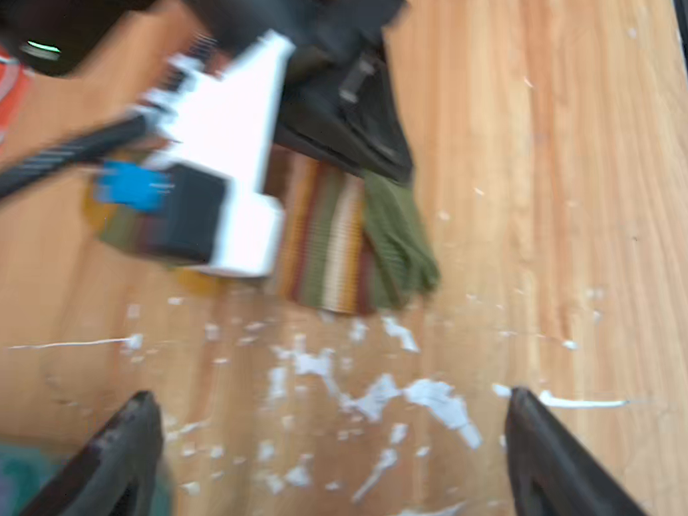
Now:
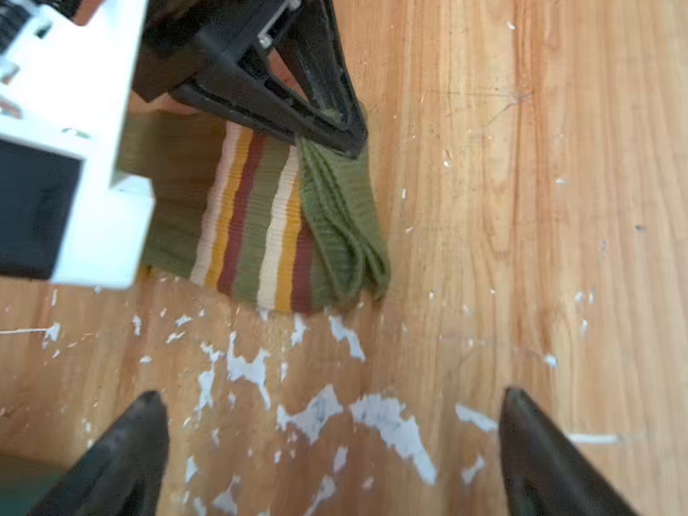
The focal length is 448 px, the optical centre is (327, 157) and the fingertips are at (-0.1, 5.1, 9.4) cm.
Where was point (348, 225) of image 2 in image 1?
[406, 240]
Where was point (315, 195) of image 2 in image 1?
[376, 216]
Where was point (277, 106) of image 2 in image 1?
[353, 144]
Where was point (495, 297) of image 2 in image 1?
[523, 297]
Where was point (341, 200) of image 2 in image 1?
[400, 219]
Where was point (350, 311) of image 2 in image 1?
[402, 312]
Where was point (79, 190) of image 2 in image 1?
[229, 201]
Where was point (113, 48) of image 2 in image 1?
[251, 101]
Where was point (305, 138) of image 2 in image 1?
[370, 171]
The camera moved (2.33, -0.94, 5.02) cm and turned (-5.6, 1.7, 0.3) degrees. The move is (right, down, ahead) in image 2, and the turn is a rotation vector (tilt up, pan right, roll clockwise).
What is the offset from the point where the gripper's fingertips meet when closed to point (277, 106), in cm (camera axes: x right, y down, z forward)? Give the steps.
In image 1: (353, 144)
Lens distortion: small
With the camera's turn undone = (353, 144) rotated by (5.6, -1.7, -0.3) degrees = (340, 100)
Parallax in x = 340 - 277 = 63 px
Pixels from centre = 340 - 327 = 13 px
Depth = (focal length × move right - pixels from centre × move ahead) / parallax = (448 × 2.33 - 13 × 5.02) / 63 = (1043.84 - 65.26) / 63 = 978.58 / 63 = 15.5 cm
Right of the camera = (x - centre x) × depth / focal length = (277 - 327) × 15.5 / 448 = -1.7 cm
Down from the camera = (y - centre y) × depth / focal length = (106 - 157) × 15.5 / 448 = -1.8 cm
From the fingertips = (right, down, depth) - fingertips = (-1.7, -1.8, 15.5) - (-0.1, 5.1, 9.4) = (-1.6, -6.9, 6.1) cm
Would closing now pinch that exact spot? no
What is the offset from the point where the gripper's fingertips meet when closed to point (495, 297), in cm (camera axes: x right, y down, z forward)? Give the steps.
In image 1: (523, 297)
Lens distortion: small
With the camera's turn undone = (523, 297) rotated by (5.6, -1.7, -0.3) degrees = (503, 248)
Parallax in y = 248 - 297 = -49 px
Pixels from centre = 248 - 157 = 91 px
Depth = (focal length × move down - pixels from centre × move ahead) / parallax = (448 × (-0.94) - 91 × 5.02) / (-49) = (-421.12 - 456.82) / (-49) = -877.94 / (-49) = 17.9 cm
Right of the camera ≈ 6.7 cm
Down from the camera ≈ 5.2 cm
From the fingertips = (right, down, depth) - fingertips = (6.7, 5.2, 17.9) - (-0.1, 5.1, 9.4) = (6.8, 0.1, 8.5) cm
Would closing now pinch that exact spot? no
